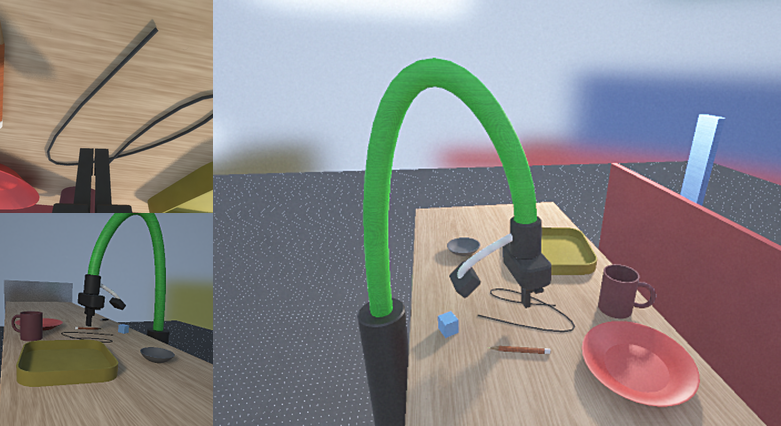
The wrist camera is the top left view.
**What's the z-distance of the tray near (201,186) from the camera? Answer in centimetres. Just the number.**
20.7

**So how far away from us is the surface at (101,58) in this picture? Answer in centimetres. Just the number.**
10.9

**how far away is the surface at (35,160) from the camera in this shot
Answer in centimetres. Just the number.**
20.1

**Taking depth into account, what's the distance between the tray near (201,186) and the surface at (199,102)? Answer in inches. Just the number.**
5.3

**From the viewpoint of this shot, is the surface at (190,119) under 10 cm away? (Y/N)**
N

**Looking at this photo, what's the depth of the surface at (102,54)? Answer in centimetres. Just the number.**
10.7

